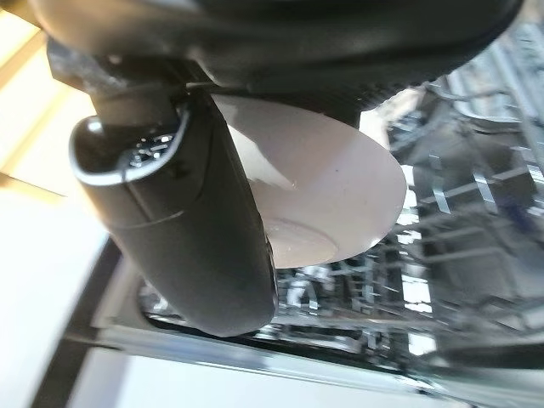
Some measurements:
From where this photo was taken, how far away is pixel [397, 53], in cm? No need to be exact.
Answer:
5
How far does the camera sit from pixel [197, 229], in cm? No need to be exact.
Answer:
6
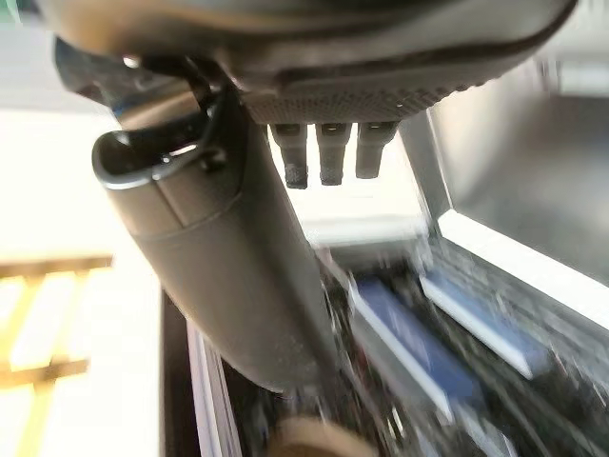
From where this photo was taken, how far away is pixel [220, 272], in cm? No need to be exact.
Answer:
7
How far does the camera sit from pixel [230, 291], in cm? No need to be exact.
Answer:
7
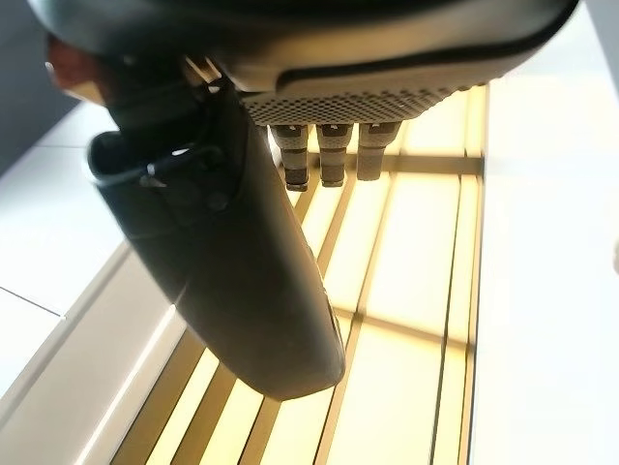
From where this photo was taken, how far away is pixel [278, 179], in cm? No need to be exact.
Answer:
6
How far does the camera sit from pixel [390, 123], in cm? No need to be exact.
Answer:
11
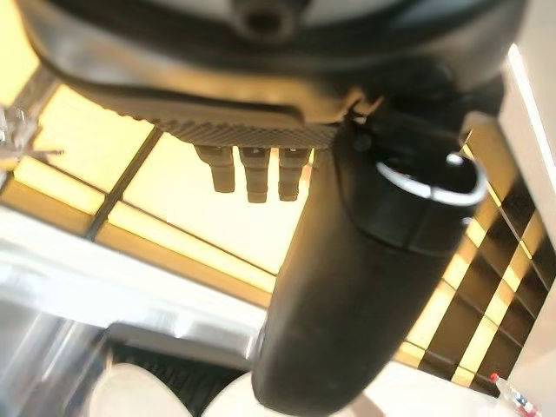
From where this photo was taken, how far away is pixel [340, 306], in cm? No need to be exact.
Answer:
6
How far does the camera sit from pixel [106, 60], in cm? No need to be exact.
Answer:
5
